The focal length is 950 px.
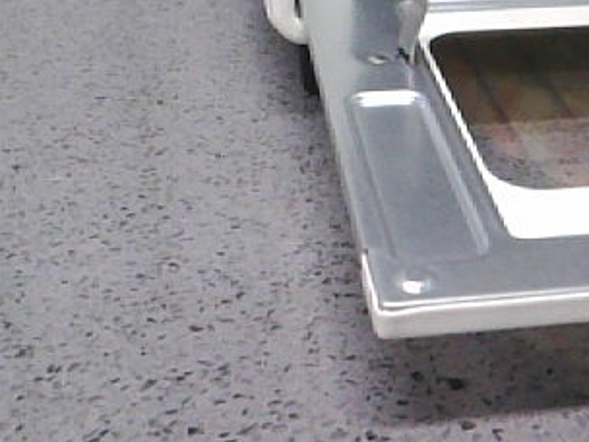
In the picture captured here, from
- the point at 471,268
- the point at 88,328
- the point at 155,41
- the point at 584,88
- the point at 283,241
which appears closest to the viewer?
the point at 471,268

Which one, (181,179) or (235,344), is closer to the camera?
(235,344)

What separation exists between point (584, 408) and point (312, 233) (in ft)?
0.31

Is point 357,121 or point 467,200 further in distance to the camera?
point 357,121

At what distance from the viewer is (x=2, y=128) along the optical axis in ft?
1.07

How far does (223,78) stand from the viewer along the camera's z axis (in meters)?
0.36

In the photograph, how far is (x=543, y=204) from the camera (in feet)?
0.65

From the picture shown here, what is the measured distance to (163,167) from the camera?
29.7cm

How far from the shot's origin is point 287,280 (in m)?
0.24

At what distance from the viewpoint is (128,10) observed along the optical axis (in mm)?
423

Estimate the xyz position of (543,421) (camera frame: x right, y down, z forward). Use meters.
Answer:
(0.052, 0.042, 0.193)

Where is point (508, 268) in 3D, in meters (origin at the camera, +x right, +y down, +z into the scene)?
(0.041, 0.009, 0.181)

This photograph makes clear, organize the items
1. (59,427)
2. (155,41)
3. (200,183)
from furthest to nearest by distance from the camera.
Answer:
(155,41) → (200,183) → (59,427)

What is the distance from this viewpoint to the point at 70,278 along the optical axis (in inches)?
9.81

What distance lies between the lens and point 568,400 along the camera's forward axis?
0.20m

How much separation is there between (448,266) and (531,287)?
17 millimetres

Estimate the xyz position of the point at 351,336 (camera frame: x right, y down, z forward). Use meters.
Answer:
(0.013, 0.027, 0.221)

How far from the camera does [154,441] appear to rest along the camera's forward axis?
0.647ft

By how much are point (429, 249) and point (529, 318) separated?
0.082 ft

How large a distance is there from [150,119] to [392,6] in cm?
9.1

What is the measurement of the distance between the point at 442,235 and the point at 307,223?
0.08m

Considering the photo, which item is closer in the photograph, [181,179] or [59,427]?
[59,427]

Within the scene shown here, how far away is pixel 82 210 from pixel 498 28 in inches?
5.19
